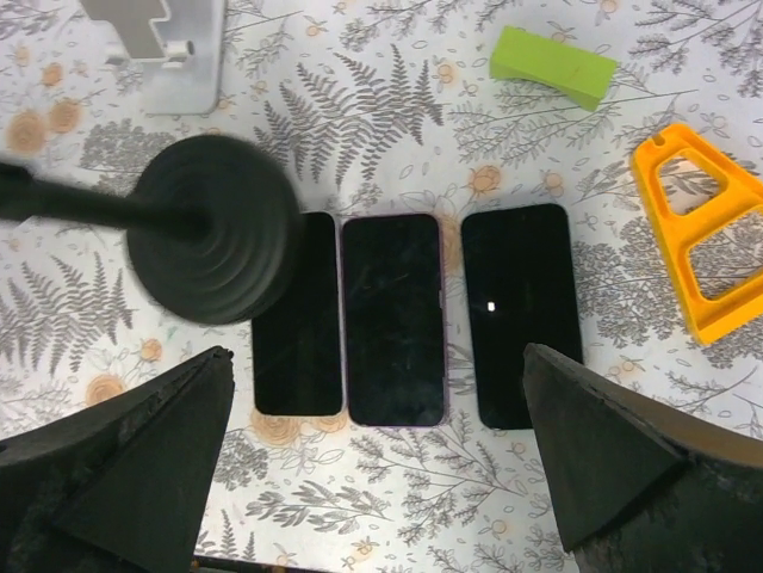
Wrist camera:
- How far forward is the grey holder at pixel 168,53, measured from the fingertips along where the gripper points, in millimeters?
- The grey holder at pixel 168,53: 277 millimeters.
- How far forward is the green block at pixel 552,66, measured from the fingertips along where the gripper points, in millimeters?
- The green block at pixel 552,66: 235 millimeters.
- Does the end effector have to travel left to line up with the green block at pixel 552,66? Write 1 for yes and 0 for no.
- 0
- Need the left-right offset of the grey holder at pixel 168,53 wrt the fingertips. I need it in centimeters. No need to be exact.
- I'd say 15 centimeters left.
